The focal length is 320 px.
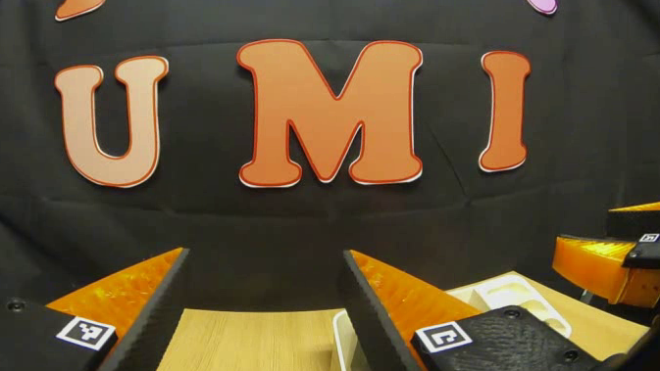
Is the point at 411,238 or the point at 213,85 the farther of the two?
the point at 411,238

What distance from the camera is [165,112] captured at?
0.561m

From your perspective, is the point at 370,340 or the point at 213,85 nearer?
the point at 370,340

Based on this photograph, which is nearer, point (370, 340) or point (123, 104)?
point (370, 340)

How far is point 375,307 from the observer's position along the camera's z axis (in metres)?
0.108

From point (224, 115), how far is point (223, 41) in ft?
0.573

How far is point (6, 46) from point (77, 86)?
1.233 ft

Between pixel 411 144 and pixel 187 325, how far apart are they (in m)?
0.715

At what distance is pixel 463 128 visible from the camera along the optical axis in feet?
2.143

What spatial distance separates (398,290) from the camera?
0.121m

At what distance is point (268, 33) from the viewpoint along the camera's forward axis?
547mm

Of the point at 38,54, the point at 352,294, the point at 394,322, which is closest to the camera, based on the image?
the point at 394,322

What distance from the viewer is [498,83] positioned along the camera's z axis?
1.995 feet

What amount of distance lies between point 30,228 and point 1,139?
30.9cm

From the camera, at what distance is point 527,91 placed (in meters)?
0.621

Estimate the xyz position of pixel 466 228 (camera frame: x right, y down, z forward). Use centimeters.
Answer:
(34.7, 13.4, 74.1)

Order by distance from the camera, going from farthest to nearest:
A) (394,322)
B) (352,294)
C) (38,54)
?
(38,54), (352,294), (394,322)

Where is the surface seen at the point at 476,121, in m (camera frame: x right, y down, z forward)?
(0.339, -0.145, 0.649)

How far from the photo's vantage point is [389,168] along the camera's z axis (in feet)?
2.127

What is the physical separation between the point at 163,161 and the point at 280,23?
0.412 m

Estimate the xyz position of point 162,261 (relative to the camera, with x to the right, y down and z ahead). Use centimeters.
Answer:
(-7.5, 4.4, 12.9)

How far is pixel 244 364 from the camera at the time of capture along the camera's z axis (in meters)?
0.543

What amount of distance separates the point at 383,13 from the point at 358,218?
19.90 inches
